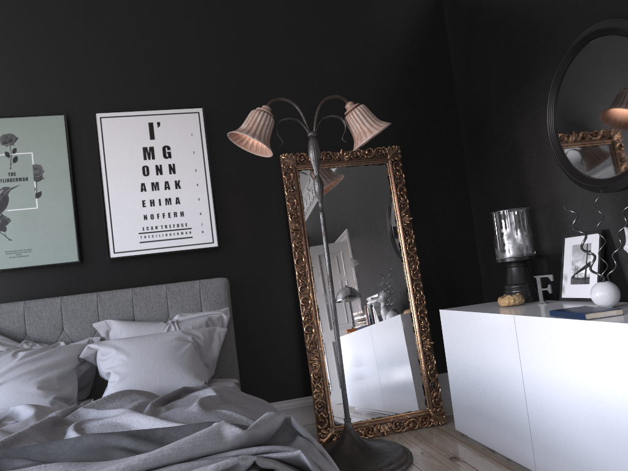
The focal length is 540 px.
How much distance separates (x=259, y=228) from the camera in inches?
164

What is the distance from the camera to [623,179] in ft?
9.40

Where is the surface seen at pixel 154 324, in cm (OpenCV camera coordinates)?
(-107, 52, 363)

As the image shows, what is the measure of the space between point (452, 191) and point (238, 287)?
1929 mm

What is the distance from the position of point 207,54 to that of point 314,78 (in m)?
0.85

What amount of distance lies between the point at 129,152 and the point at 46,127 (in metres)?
0.58

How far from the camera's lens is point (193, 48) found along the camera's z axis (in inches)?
164

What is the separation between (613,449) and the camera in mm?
2312

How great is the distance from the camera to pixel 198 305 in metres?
3.85

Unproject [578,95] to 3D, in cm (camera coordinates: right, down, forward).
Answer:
(153, -87, 316)

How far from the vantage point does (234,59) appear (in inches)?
166

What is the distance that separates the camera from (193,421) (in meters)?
2.31

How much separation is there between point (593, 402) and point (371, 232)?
2160 millimetres

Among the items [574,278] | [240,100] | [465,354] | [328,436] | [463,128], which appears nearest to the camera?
[574,278]

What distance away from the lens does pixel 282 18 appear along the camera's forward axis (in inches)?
170

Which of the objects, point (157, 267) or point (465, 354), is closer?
point (465, 354)

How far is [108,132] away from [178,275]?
1150 mm

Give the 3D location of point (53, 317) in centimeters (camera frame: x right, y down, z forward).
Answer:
(-175, 48, 364)

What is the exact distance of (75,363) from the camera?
330 cm

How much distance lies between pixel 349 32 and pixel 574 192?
87.6 inches

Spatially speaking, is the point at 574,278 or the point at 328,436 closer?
the point at 574,278

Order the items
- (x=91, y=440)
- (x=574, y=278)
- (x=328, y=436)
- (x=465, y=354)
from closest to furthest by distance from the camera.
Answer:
(x=91, y=440) < (x=574, y=278) < (x=465, y=354) < (x=328, y=436)

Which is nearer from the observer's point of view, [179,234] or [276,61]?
[179,234]
